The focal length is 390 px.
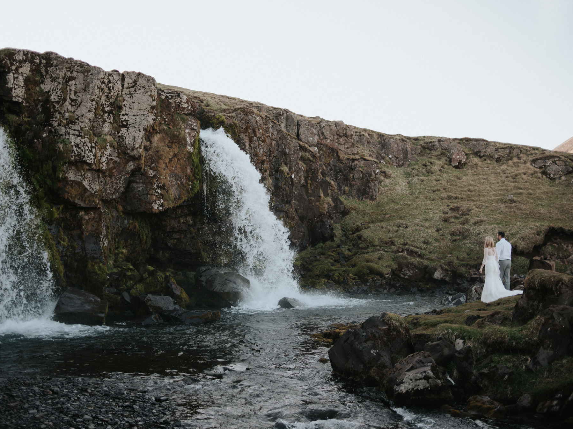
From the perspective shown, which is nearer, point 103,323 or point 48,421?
point 48,421

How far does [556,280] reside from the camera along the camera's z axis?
961 centimetres

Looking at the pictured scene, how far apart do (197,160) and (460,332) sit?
21233mm

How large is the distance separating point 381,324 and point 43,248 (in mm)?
16321

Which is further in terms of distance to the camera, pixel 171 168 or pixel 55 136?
pixel 171 168

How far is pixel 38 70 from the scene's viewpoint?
65.3 feet

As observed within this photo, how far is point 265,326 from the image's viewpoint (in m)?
17.5

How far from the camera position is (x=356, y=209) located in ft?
165

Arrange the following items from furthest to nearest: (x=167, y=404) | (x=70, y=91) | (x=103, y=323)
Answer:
(x=70, y=91)
(x=103, y=323)
(x=167, y=404)

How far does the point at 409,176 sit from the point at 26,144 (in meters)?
51.7

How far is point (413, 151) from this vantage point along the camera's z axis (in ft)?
215

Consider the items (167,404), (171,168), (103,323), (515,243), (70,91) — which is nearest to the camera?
(167,404)

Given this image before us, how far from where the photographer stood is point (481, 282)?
28.0m

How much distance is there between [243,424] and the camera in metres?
7.54

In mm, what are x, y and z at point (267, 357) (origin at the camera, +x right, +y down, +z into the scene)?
(-613, 4556, 12371)

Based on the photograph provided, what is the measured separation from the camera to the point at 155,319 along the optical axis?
18.2 meters

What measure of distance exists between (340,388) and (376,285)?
78.4 feet

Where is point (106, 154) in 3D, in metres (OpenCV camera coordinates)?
(-10.00, -3.36, 21.42)

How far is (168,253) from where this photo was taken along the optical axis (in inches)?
1036

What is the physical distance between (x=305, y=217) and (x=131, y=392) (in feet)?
111

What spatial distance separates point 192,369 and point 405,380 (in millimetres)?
5761

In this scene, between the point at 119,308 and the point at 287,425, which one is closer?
the point at 287,425

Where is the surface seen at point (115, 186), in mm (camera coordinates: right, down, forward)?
(-9816, -1619, 22121)
